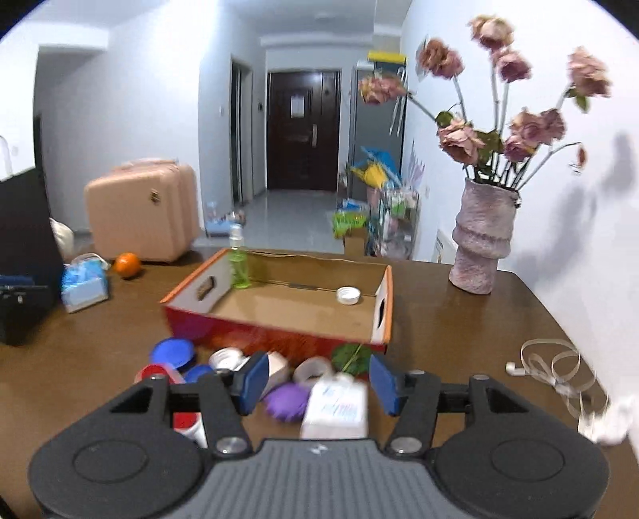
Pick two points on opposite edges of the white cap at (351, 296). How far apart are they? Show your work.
Physical span ≈ 4.5 cm
Edge pixels: (336, 296), (360, 296)
Span in the image = 360 − 336 = 24 px
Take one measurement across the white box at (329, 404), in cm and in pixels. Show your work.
Physical span ≈ 6.5 cm
Edge pixels: (307, 404), (368, 404)
Span in the image = 368 − 307 = 61 px
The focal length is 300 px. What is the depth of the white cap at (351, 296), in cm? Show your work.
Distance from the camera = focal length × physical span / span in the image = 300 × 4.5 / 24 = 56.2 cm
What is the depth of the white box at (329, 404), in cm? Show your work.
Distance from the camera = focal length × physical span / span in the image = 300 × 6.5 / 61 = 32.0 cm
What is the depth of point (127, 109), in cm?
223.0
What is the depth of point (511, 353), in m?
0.422
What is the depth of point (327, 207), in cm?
396.6
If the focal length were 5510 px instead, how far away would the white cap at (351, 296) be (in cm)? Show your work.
Distance from the camera = focal length × physical span / span in the image = 5510 × 4.5 / 24 = 1033.1 cm
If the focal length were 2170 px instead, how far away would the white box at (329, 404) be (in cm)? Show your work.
Distance from the camera = focal length × physical span / span in the image = 2170 × 6.5 / 61 = 231.2 cm
